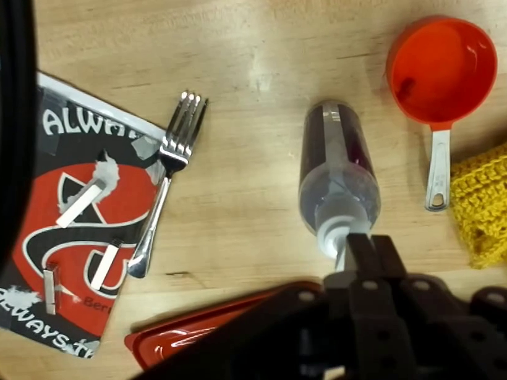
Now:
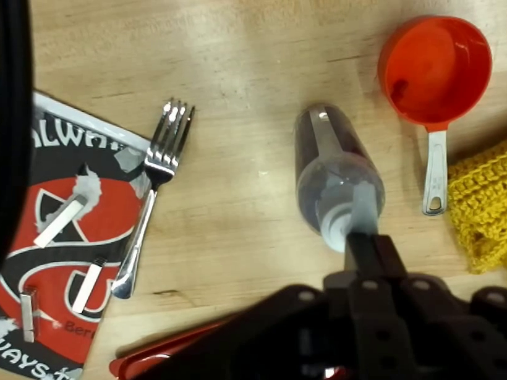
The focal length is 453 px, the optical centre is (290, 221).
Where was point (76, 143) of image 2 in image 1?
[97, 130]
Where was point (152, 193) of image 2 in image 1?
[166, 180]
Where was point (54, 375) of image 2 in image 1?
[74, 345]
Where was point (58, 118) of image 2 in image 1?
[79, 106]
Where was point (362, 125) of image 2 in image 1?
[369, 121]
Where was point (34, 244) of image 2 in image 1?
[57, 224]
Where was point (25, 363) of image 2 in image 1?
[47, 333]
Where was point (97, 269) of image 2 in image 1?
[114, 249]
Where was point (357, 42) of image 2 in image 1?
[366, 40]
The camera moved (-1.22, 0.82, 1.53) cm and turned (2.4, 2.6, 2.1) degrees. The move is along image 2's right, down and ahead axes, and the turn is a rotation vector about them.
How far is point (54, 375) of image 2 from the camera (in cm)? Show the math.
Same point in image 1: (74, 345)
Lens distortion: small
With the camera's turn undone = (74, 345) rotated by (-2.4, -2.6, -2.1) degrees = (50, 377)
Shift in x = 50 - 54 = -4 px, too small to triangulate
Depth ~ 48.7 cm
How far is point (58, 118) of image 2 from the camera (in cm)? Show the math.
Same point in image 1: (79, 106)
Lens distortion: small
With the camera's turn undone = (79, 106) rotated by (-2.4, -2.6, -2.1) degrees = (52, 132)
Shift in y = 132 - 118 = 14 px
Pixels from centre = 132 - 221 = -89 px
Depth = (focal length * move down - pixels from centre * move ahead) / shift = (453 * 0.82 - (-89) * 1.53) / 14 = (371.46 - (-136.17)) / 14 = 507.63 / 14 = 36.3 cm
